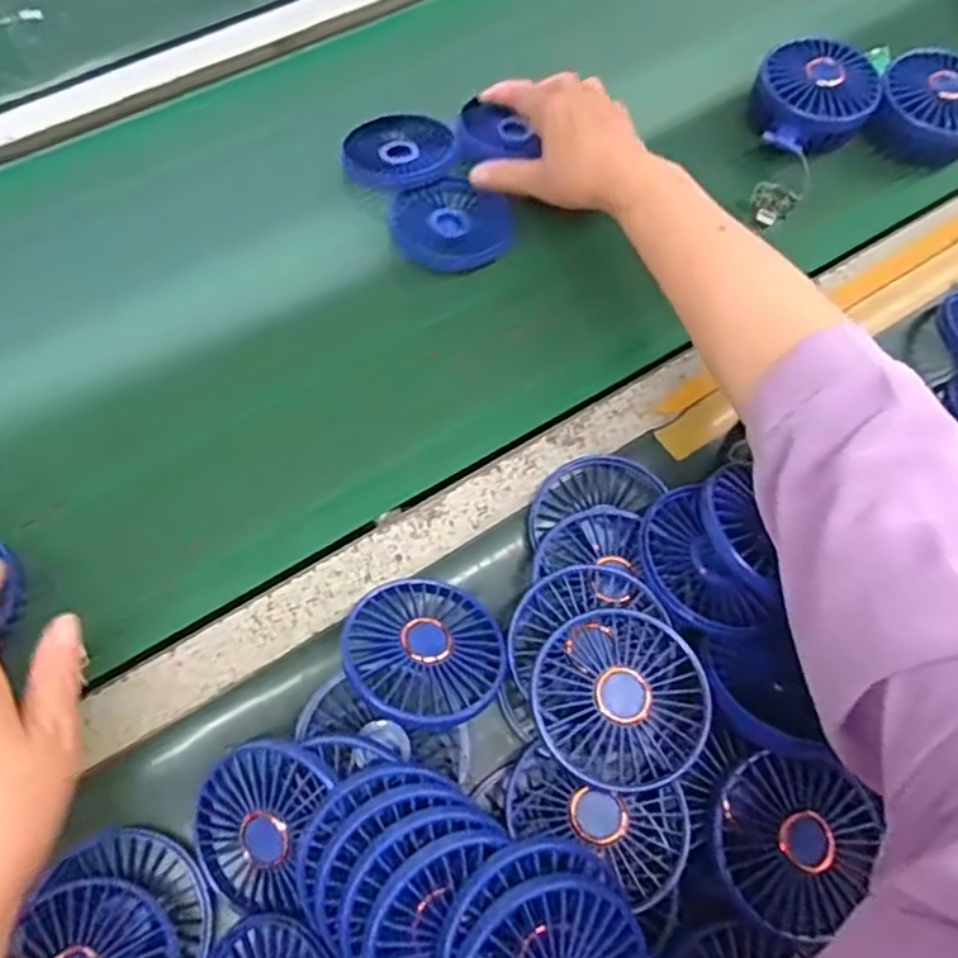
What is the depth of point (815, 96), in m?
0.572
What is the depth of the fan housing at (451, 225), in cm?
56.8
